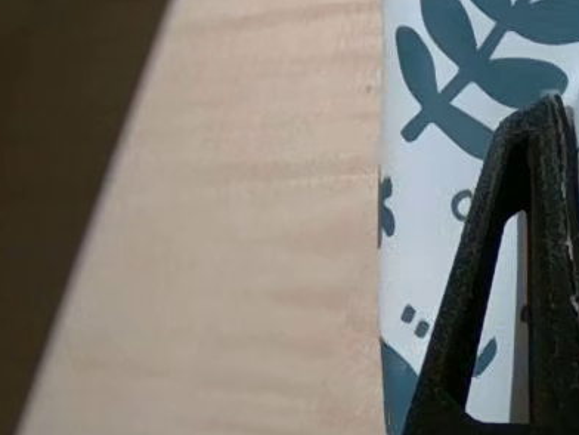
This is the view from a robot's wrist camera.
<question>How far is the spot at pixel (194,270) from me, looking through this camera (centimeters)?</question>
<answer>The camera is 22.3 centimeters from the spot at pixel (194,270).</answer>
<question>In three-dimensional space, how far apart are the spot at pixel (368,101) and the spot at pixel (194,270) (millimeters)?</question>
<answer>Roughly 54 millimeters in a straight line.</answer>
